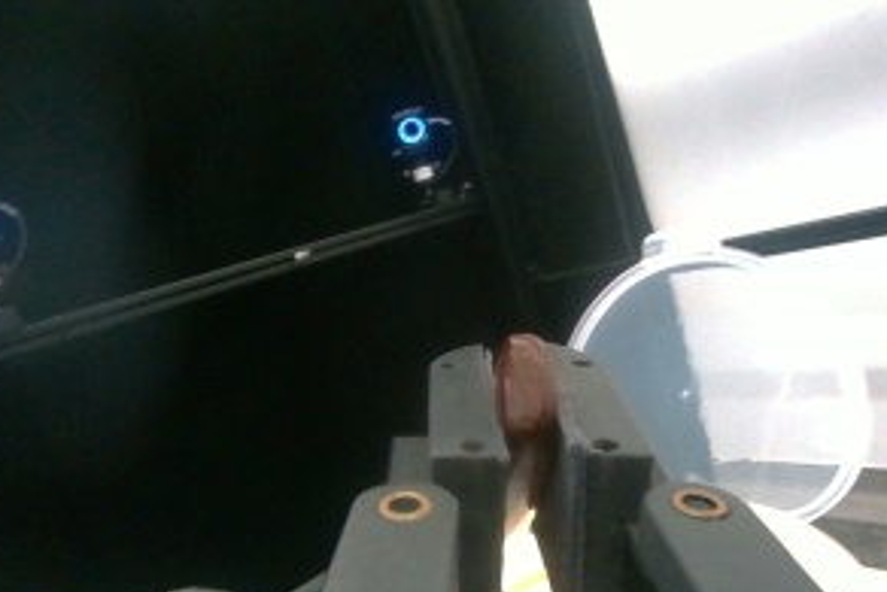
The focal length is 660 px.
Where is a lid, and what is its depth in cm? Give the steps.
Location: (709, 332)
Endpoints: (652, 256), (831, 502)
Apparent size = sqrt((831 - 652)^2 + (502 - 256)^2) = 304 px
Actual size ≈ 14.0 cm
Distance = focal length * actual size / apparent size = 660 * 14.0 / 304 = 30.4 cm
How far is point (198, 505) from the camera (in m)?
1.234
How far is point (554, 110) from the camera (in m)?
1.545
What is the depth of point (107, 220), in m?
1.141
